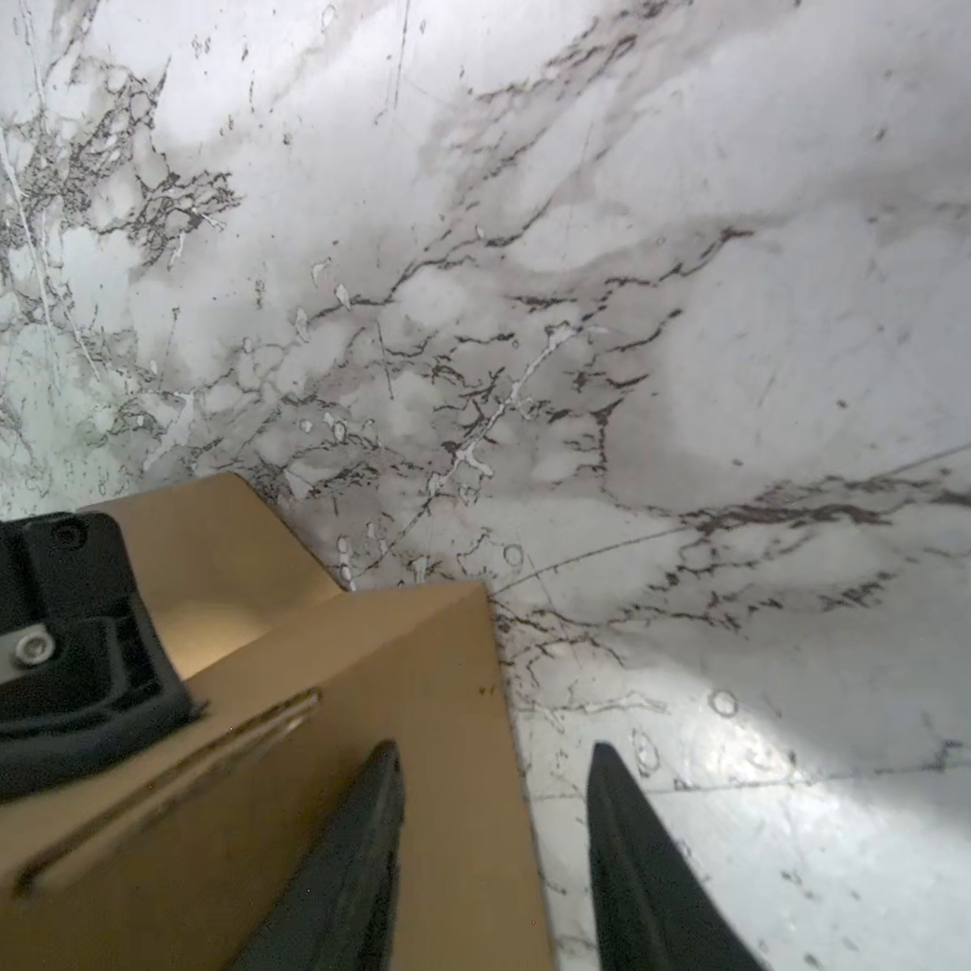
Prompt: from the fingertips, is the cardboard @ (132,867) under 10 cm away
Return a boolean.
Response: True

